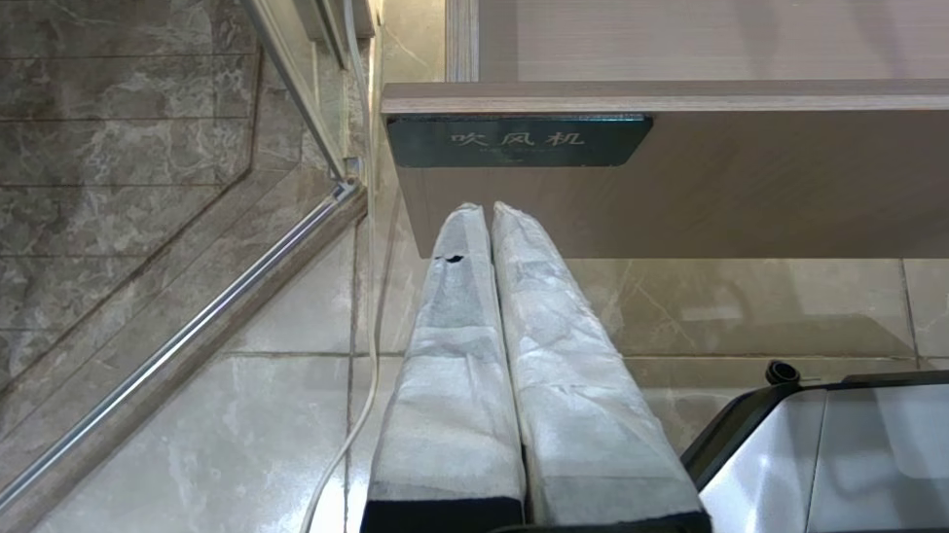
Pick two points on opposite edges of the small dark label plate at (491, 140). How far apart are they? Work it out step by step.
Real size ~ 10.2 cm
Edge pixels: (389, 141), (643, 140)
Apparent size = sqrt((643 - 389)**2 + (141 - 140)**2) = 254 px
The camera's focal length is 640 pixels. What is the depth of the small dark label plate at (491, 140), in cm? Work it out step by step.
Distance from the camera = focal length * real size / apparent size = 640 * 10.2 / 254 = 25.7 cm
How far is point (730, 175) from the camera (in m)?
0.286
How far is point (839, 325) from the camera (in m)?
0.616
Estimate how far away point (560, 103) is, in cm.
23.6
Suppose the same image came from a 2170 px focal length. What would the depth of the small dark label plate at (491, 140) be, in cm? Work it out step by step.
Distance from the camera = focal length * real size / apparent size = 2170 * 10.2 / 254 = 87.1 cm
